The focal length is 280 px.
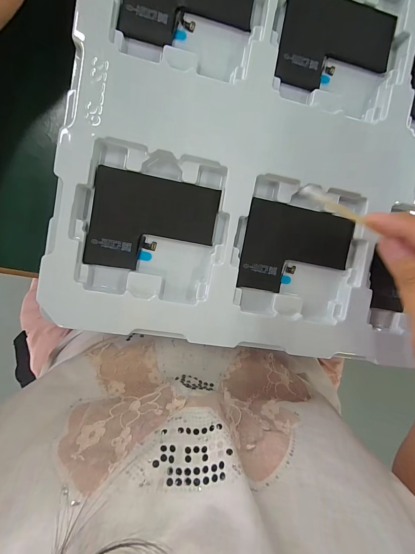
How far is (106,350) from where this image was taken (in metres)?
0.222

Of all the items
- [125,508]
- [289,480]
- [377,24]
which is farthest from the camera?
[377,24]

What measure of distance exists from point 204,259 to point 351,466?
0.151 metres

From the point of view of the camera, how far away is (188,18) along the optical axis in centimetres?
16.4

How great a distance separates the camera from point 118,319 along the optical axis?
17.5 cm

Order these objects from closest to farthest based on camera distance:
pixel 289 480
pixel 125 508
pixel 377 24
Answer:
pixel 125 508 < pixel 289 480 < pixel 377 24

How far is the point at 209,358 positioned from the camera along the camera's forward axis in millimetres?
242

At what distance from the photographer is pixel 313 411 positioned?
0.659 ft

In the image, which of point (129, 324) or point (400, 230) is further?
point (129, 324)

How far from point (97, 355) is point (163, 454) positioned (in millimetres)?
97

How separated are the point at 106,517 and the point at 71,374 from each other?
104 mm

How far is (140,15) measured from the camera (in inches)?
6.21

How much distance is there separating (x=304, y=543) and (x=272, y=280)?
0.134 meters

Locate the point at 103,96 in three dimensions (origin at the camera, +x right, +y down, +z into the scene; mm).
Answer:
(-58, -102, 152)

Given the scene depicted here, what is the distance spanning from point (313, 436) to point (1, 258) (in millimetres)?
235

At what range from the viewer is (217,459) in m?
0.151

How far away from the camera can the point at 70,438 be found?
0.157 meters

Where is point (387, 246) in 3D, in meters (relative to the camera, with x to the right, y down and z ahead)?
(0.104, -0.018, 0.157)

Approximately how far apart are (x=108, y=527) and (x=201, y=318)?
0.347 feet

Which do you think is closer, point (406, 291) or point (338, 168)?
point (406, 291)

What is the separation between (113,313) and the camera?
6.86 inches

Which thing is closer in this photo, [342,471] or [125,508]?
[125,508]

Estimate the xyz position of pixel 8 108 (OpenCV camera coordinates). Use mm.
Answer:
(-123, -104, 169)
